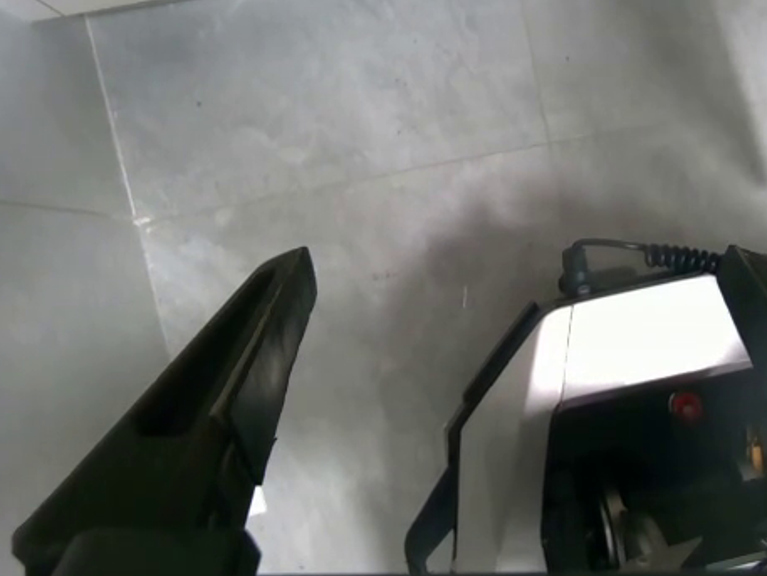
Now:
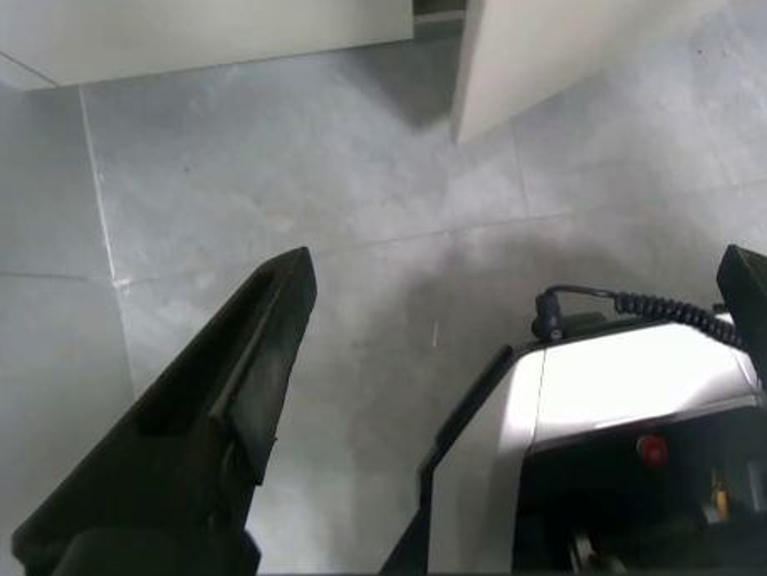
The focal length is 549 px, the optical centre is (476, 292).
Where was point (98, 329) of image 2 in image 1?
[122, 267]
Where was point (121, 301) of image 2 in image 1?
[144, 240]
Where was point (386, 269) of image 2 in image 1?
[405, 200]
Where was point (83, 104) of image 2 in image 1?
[90, 33]
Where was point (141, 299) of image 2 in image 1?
[163, 237]
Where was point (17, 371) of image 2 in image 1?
[45, 303]
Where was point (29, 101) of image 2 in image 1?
[35, 33]
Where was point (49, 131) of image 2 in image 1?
[58, 66]
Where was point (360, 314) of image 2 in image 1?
[379, 247]
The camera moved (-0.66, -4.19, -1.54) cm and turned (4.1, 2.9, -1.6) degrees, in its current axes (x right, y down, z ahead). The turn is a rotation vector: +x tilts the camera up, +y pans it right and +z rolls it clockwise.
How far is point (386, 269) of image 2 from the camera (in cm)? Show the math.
Same point in image 1: (405, 200)
Lens distortion: small
Without the rotation = (405, 200) rotated by (-4.1, -2.9, 1.6) degrees = (379, 237)
Parallax in y = 237 − 269 = -32 px
Pixels from centre = 237 − 292 = -55 px
Depth = (focal length × move down − pixels from centre × move ahead) ÷ parallax = (549 × (-4.19) − (-55) × (-1.54)) ÷ (-32) = (-2300.31 − 84.7) ÷ (-32) = -2385.01 ÷ (-32) = 74.5 cm
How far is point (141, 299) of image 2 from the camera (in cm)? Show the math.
Same point in image 1: (163, 237)
Lens distortion: small
Without the rotation = (163, 237) rotated by (-4.1, -2.9, 1.6) degrees = (128, 266)
Parallax in y = 266 − 299 = -33 px
Pixels from centre = 266 − 292 = -26 px
Depth = (focal length × move down − pixels from centre × move ahead) ÷ parallax = (549 × (-4.19) − (-26) × (-1.54)) ÷ (-33) = (-2300.31 − 40.04) ÷ (-33) = -2340.35 ÷ (-33) = 70.9 cm
